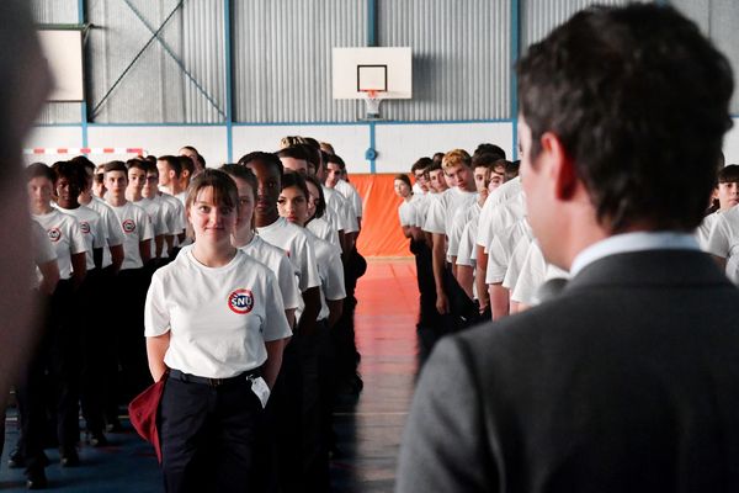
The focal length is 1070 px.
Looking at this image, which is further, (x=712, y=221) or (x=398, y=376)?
(x=398, y=376)

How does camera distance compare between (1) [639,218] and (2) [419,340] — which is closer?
(1) [639,218]

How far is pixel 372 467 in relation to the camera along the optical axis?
698 centimetres

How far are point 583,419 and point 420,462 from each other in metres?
0.19

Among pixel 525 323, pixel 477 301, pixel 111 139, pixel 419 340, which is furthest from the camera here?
pixel 111 139

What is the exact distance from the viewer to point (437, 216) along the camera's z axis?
11.0 meters

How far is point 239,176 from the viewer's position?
16.5 ft

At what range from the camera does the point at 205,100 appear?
76.4 ft

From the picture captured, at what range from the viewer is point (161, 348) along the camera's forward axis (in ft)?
15.1

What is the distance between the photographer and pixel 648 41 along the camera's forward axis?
4.03ft

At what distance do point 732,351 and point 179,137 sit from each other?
22525mm

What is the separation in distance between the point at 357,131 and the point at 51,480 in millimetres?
17124

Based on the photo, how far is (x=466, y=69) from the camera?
77.2 feet

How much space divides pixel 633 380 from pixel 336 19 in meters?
22.7

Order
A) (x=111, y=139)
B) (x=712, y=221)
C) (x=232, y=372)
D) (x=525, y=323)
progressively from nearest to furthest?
(x=525, y=323) < (x=232, y=372) < (x=712, y=221) < (x=111, y=139)

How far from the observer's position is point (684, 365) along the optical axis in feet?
4.02

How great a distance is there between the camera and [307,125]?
23.2 meters

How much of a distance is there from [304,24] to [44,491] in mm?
17997

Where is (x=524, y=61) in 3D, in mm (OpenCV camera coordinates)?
(193, -231, 1333)

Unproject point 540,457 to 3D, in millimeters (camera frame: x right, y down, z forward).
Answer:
(191, 236, 1196)

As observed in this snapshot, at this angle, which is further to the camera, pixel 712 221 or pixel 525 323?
pixel 712 221

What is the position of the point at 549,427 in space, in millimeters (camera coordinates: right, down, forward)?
(201, 201, 1193)

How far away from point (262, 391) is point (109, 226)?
172 inches
